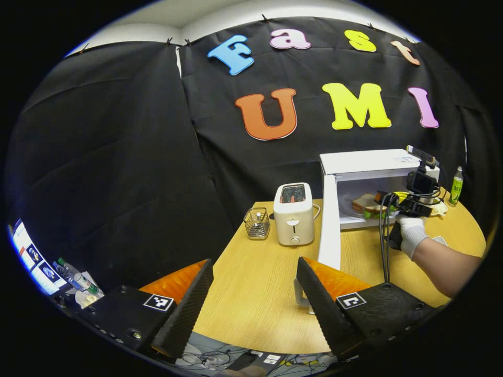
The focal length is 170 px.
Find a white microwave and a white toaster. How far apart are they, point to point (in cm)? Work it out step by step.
White microwave: at (369, 162), depth ≈ 46.0 cm
White toaster: at (295, 213), depth ≈ 45.4 cm
Offset across the image ≈ 31.9 cm
Depth offset = 46.0 − 45.4 = 0.6 cm
Total distance = √(offset across the image² + depth offset²) = √(31.9² + 0.6²) = 31.9 cm
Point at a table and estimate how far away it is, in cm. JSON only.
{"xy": [259, 313], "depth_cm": 29.4}
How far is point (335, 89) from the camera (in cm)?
62.2
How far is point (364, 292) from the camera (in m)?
0.067
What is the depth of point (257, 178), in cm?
86.4
